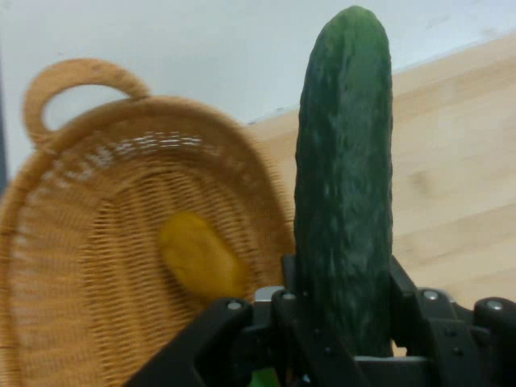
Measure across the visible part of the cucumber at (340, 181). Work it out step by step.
Physical span ≈ 3.0 cm
Edge pixels: (296, 181), (391, 181)
Apparent span = 391 - 296 = 95 px
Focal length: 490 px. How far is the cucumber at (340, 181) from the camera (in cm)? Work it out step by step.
Depth = focal length · physical span / apparent span = 490 · 3.0 / 95 = 15.5 cm
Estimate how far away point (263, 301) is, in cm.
14.6
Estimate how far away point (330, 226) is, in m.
0.146
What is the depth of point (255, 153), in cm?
38.9
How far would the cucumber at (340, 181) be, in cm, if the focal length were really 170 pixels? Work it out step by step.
Depth = focal length · physical span / apparent span = 170 · 3.0 / 95 = 5.4 cm
